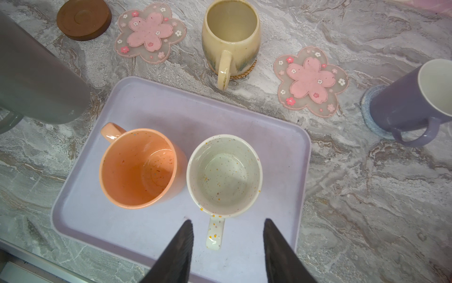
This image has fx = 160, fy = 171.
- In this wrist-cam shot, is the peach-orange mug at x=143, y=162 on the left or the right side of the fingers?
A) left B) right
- A
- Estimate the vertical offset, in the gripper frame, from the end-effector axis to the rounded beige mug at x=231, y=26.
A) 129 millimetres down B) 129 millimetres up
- B
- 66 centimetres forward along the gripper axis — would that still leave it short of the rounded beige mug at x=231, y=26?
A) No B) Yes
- A
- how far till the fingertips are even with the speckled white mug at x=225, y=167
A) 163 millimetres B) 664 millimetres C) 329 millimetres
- A
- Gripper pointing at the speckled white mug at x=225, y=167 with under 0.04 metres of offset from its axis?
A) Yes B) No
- B
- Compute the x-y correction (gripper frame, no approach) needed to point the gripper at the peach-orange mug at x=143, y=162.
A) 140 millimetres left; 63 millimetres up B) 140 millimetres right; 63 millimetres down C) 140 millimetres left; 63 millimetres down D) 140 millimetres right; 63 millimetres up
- C
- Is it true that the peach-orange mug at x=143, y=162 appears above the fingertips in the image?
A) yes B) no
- A
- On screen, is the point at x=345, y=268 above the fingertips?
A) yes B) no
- B
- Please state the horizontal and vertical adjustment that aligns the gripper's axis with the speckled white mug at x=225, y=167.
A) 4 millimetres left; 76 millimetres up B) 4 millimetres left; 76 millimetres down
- B
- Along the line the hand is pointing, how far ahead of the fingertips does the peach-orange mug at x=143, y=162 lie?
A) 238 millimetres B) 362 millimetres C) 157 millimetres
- C
